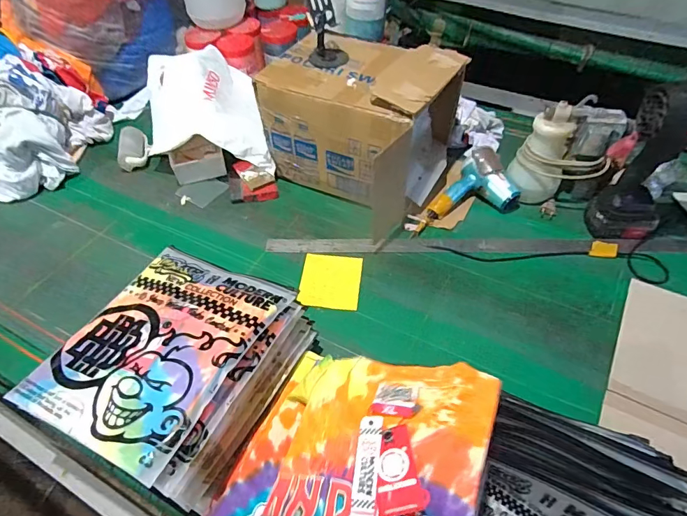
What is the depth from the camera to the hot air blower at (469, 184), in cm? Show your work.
Edges: (416, 219), (520, 193)
Real size parallel to the image plane ~ 22.2 cm
Size in pixels = sqrt((520 - 416)**2 + (219 - 193)**2) = 107 px
Focal length ~ 420 px
Distance = focal length * real size / size in pixels = 420 * 22.2 / 107 = 87.1 cm
